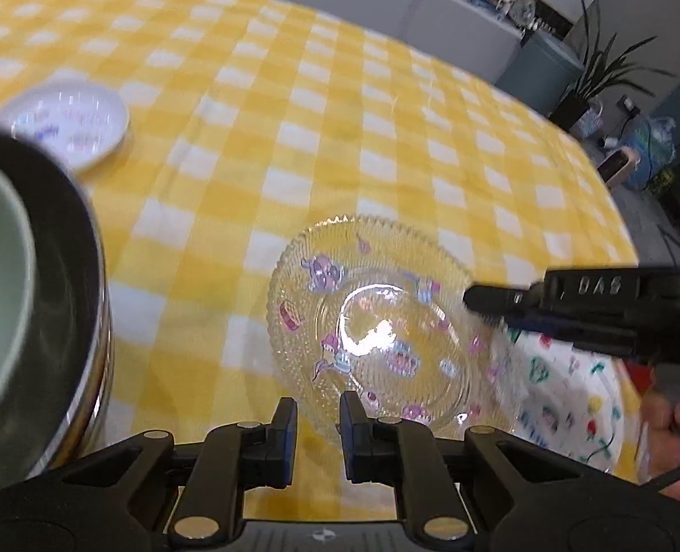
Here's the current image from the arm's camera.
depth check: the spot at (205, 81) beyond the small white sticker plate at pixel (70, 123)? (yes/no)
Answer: Yes
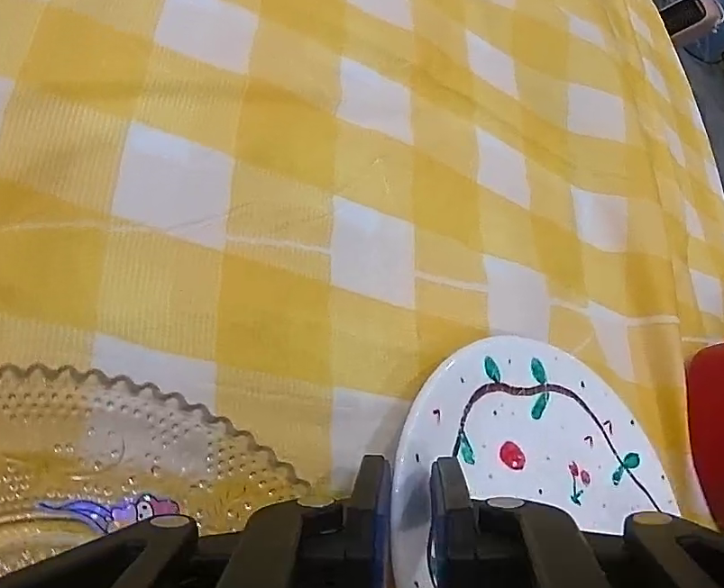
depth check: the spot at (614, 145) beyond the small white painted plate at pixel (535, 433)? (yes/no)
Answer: Yes
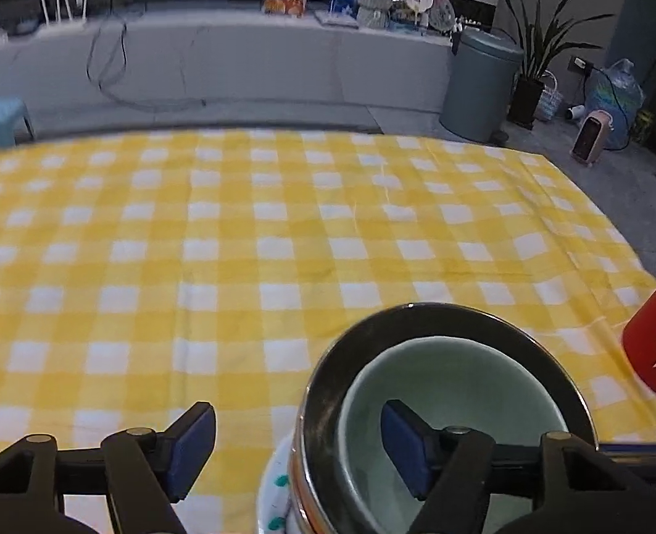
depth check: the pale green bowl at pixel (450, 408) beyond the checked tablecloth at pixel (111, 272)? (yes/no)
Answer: No
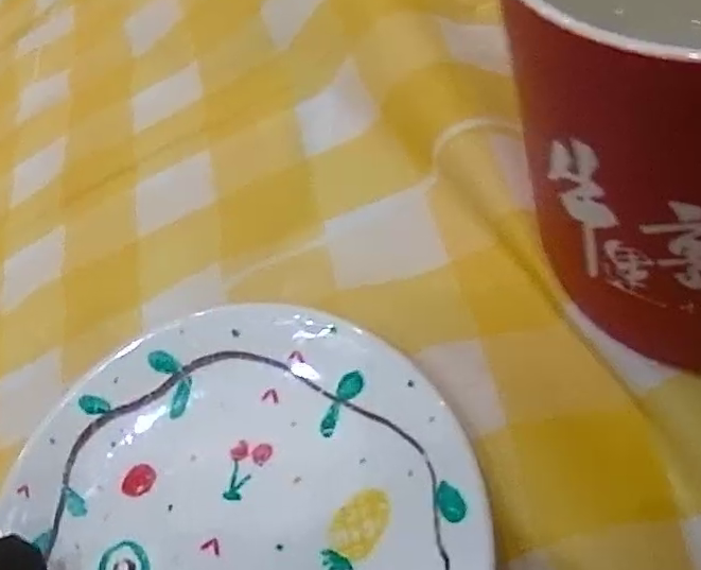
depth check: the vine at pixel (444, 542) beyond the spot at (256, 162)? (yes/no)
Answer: No
